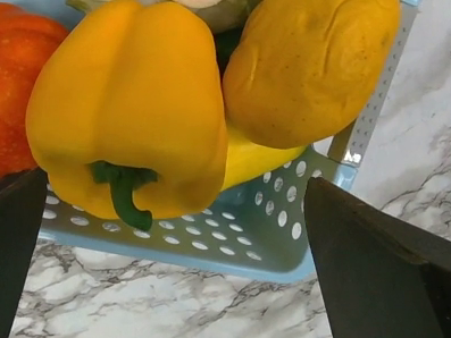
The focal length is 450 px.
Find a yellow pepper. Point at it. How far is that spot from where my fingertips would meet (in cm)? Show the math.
Where the fingertips would meet: pixel (170, 188), depth ~ 14.9 cm
Yellow pepper: pixel (126, 124), depth ~ 13.9 cm
Ahead = object depth - fingertip depth = 13.9 - 14.9 = -1.0 cm
Right of the fingertips ~ -1.3 cm
Down from the fingertips ~ -2.1 cm
Straight-line distance = sqrt(ahead**2 + right**2 + down**2) = sqrt((-1.0)**2 + (-1.3)**2 + (-2.1)**2) = 2.7 cm
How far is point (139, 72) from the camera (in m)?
0.149
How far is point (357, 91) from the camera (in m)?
0.179
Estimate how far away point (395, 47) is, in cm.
20.4
